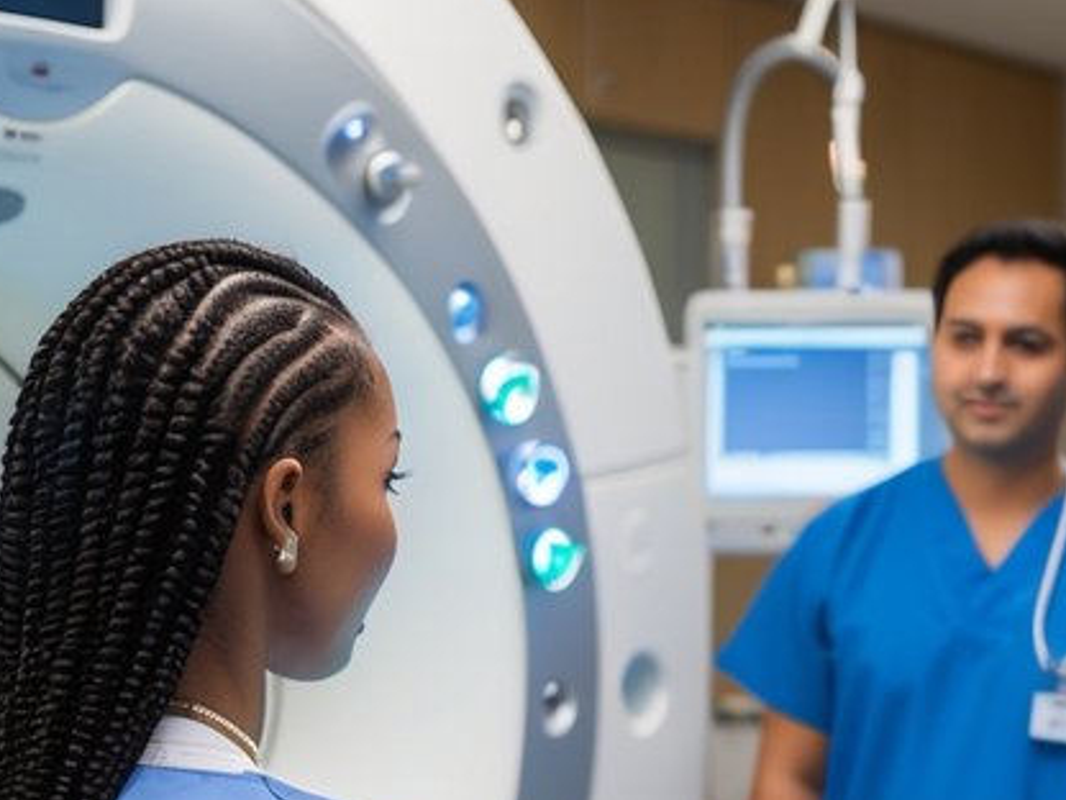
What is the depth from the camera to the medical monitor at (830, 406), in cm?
275.8
